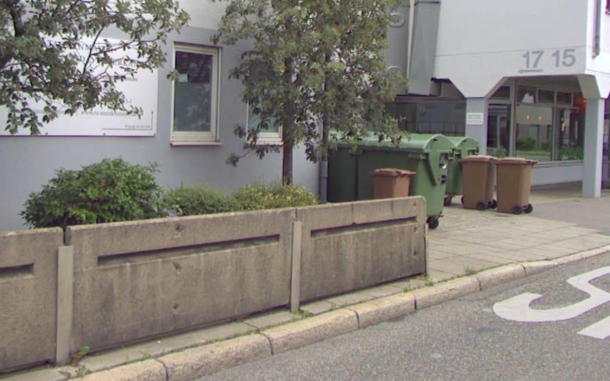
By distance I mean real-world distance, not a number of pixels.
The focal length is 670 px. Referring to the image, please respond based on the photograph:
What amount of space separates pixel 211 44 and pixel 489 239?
475 centimetres

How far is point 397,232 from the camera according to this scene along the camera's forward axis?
6697 mm

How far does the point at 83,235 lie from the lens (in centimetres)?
611

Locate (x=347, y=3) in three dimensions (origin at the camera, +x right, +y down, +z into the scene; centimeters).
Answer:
(64, -277, 1042)

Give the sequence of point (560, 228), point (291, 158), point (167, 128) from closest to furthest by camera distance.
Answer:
point (167, 128) < point (291, 158) < point (560, 228)

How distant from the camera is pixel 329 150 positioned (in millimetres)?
10617

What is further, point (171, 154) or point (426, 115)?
point (426, 115)

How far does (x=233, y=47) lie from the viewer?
9829 mm

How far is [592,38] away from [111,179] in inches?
564

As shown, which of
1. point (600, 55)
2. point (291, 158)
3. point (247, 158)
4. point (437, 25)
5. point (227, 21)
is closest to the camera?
point (227, 21)

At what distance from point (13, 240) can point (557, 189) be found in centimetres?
1607

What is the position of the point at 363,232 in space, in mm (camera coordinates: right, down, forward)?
(496, 355, 6233)

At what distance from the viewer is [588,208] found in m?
15.3

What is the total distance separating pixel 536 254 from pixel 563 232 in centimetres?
270

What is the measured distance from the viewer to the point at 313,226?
18.6 feet

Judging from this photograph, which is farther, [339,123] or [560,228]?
[560,228]

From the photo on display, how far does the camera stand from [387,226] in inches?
257

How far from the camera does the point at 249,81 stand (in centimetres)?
864

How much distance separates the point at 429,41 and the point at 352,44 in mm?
10677

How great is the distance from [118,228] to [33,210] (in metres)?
0.83

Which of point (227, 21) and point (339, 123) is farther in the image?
point (339, 123)

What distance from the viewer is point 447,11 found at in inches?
760

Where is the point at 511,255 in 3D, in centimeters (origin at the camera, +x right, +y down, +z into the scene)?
(239, 72, 867)
